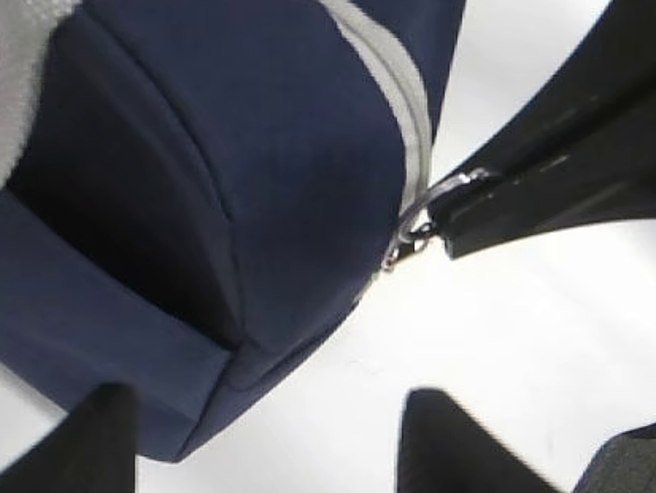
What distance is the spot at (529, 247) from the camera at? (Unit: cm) 49.0 cm
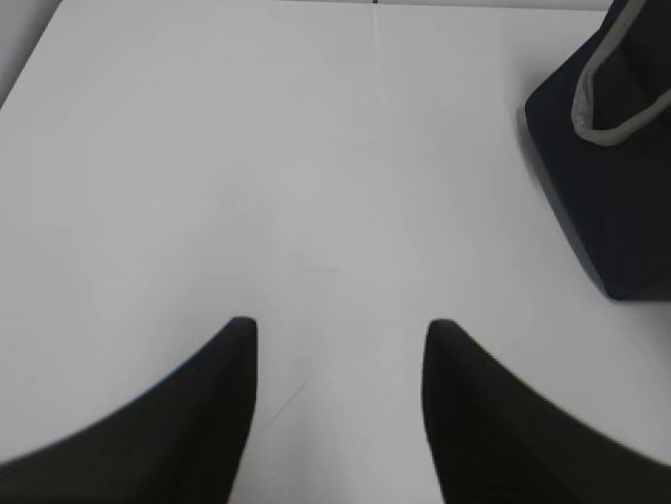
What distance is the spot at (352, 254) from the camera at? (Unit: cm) 45.3 cm
